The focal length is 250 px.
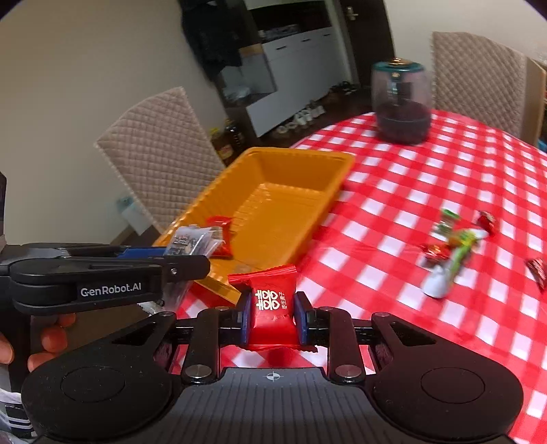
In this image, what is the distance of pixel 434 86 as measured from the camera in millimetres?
808

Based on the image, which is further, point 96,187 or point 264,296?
point 96,187

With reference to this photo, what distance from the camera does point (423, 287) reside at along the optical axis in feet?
0.85

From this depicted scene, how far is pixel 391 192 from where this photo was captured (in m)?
0.38

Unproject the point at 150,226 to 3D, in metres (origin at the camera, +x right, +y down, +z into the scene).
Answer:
(-1.035, -0.085, 1.972)

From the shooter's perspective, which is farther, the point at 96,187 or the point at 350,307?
the point at 96,187

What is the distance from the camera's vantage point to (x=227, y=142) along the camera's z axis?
2.25m

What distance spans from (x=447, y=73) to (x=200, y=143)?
1.14m

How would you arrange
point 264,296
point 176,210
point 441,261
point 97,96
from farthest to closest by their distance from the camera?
point 97,96, point 176,210, point 441,261, point 264,296

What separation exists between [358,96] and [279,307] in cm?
315.3

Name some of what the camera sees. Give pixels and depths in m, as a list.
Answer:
- tray [337, 184]: 0.328 m
- silver packet [191, 241]: 0.205 m
- red candy packet [272, 301]: 0.127 m
- teal lid [386, 66]: 0.364 m

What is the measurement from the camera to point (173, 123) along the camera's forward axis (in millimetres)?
930

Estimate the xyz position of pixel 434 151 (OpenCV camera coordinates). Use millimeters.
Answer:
(319, -170, 415)

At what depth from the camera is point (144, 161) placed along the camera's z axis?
903 mm

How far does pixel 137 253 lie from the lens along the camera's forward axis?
19.0 centimetres

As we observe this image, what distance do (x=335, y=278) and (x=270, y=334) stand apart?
210 mm

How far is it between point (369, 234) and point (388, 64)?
13.24 inches

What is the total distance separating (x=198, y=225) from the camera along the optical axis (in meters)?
0.41
